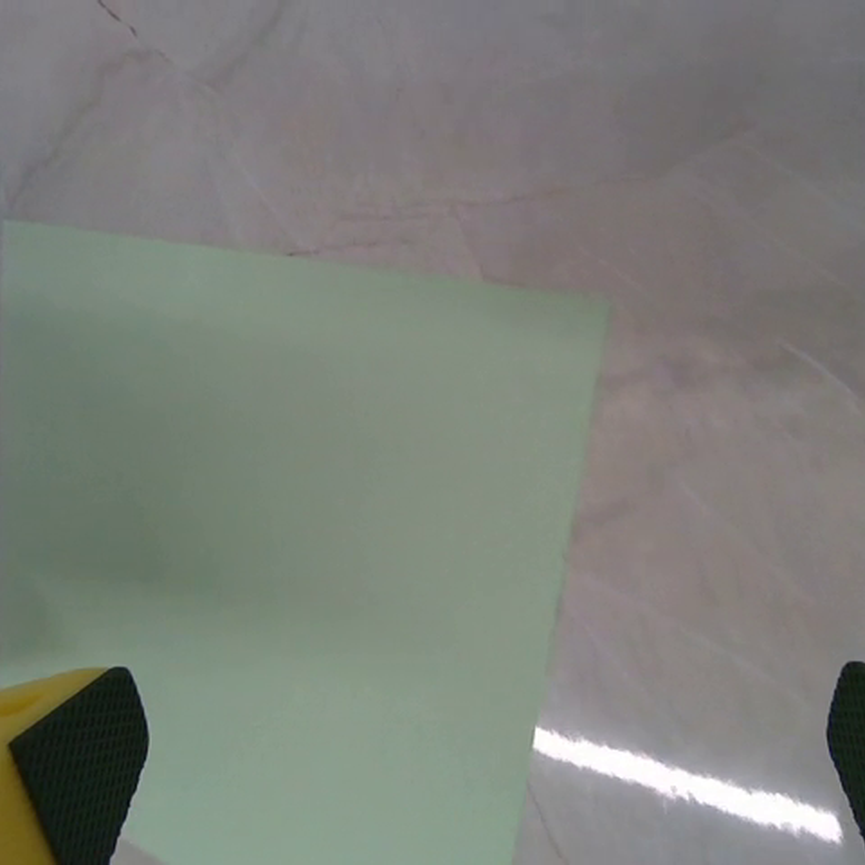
Can you tell me the distance from the gripper's fingers to the green paper near <292, 476>?
A. 2.0 inches
B. 2.9 inches
C. 4.1 inches
Answer: C
